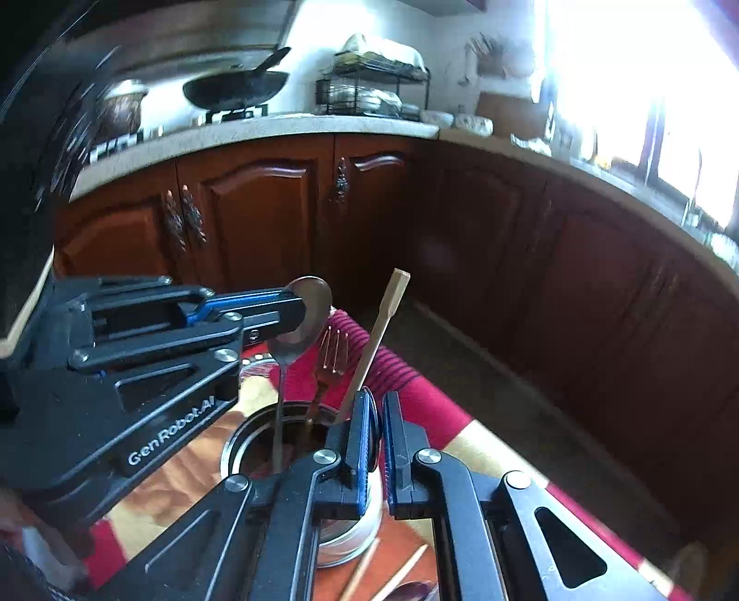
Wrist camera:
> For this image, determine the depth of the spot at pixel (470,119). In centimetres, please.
85.2 centimetres
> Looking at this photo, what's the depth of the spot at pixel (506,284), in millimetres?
837 millimetres
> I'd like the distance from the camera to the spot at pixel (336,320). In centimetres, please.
33.5 centimetres
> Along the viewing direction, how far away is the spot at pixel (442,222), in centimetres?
93.3 centimetres
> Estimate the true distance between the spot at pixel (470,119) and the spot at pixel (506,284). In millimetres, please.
681 millimetres
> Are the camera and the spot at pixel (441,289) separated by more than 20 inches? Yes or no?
Yes
